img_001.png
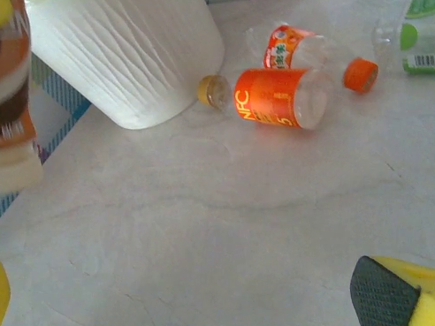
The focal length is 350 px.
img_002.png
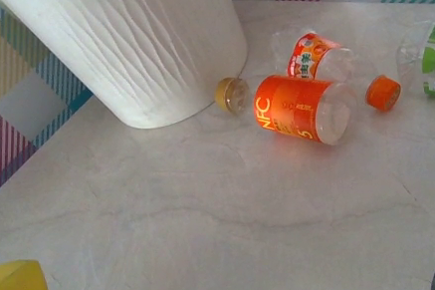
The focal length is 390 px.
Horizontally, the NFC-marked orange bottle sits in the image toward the right.
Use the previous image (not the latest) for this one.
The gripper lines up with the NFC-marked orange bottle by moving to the right.
